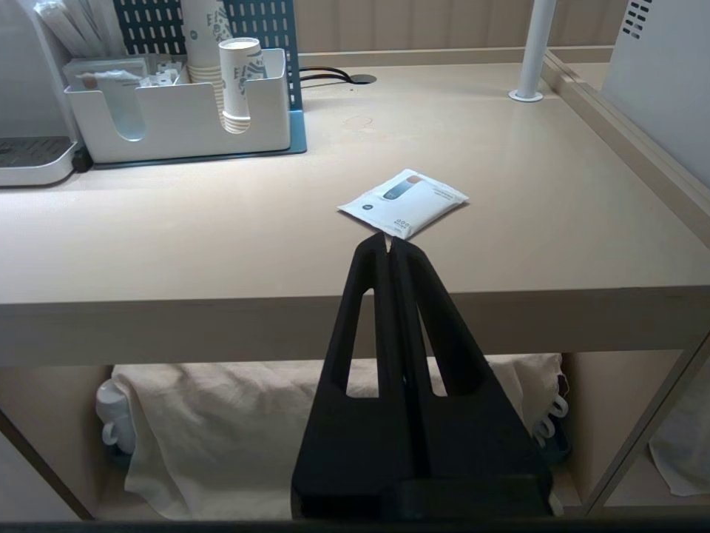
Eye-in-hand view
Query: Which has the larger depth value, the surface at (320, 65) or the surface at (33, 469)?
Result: the surface at (320, 65)
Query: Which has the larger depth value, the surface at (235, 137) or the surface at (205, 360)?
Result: the surface at (235, 137)
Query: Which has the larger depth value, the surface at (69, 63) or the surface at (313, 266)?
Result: the surface at (69, 63)
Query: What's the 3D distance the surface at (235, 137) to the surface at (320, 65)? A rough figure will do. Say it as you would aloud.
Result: forty centimetres
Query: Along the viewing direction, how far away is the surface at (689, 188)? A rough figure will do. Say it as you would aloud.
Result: fifty-four centimetres
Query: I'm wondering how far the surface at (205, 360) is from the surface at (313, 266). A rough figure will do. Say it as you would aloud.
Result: sixteen centimetres
